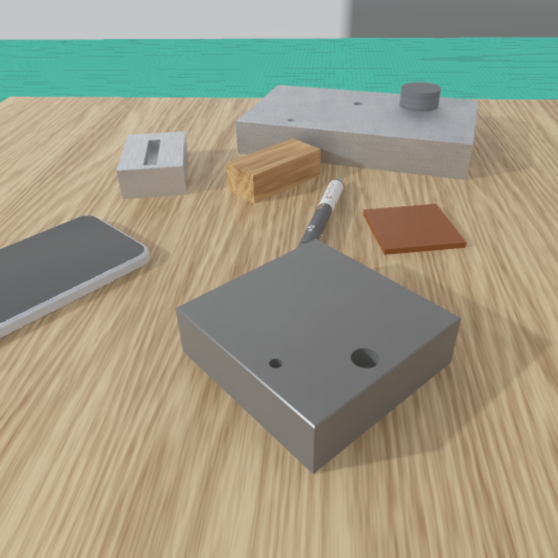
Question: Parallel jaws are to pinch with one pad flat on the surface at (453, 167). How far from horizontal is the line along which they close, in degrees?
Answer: 0°

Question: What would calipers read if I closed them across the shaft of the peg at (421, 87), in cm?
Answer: 3 centimeters

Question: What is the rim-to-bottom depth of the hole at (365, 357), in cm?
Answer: 1 centimeter

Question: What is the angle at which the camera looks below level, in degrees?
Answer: 36°

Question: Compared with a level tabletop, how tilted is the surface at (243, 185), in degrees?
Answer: 90°

